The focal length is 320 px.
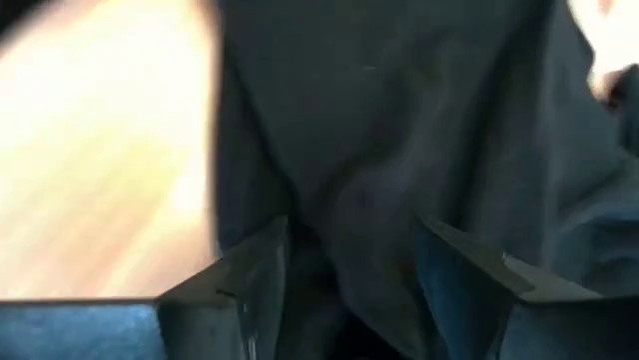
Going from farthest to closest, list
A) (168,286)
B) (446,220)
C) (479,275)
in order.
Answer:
1. (446,220)
2. (168,286)
3. (479,275)

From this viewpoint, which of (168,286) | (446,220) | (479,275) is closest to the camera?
(479,275)

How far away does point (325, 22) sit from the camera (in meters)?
0.116

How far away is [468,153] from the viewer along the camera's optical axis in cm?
14.8

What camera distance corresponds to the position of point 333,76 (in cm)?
11.8

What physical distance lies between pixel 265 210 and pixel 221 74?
45 mm

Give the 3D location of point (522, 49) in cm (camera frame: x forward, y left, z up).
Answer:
(15.9, -9.9, 6.4)

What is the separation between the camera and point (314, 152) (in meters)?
0.114

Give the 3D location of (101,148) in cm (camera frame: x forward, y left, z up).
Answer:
(8.8, 5.9, 0.9)

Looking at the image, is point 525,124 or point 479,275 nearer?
point 479,275

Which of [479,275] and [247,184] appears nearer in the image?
[479,275]

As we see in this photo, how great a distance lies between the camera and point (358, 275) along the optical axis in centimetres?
11.7

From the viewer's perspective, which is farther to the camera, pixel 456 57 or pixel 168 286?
pixel 456 57

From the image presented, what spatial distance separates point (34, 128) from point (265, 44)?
0.067 metres

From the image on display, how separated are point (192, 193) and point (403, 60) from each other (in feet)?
0.316

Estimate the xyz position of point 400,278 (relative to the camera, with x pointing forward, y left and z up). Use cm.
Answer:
(12.5, -3.1, -3.7)

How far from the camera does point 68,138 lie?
3.31 inches

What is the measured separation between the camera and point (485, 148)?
0.484 feet

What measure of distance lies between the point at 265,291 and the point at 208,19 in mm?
83

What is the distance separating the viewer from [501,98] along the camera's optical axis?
15.3 centimetres

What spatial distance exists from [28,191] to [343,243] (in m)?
0.090

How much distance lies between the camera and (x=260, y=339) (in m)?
0.074

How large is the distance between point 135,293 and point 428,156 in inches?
4.55
